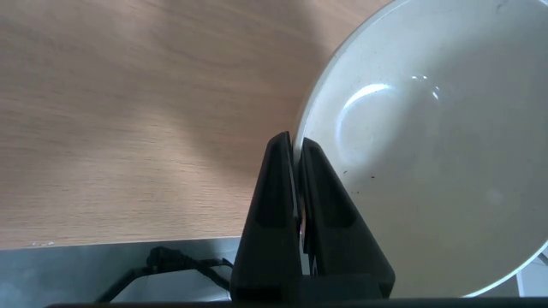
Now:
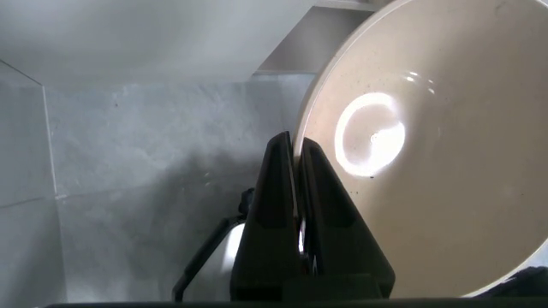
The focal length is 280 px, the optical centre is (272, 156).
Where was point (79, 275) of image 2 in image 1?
out of view
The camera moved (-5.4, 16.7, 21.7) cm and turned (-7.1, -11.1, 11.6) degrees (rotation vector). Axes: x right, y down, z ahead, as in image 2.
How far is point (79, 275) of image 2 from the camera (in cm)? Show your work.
In image 1: out of view, so can't triangulate
Estimated depth ≈ 63.9 cm
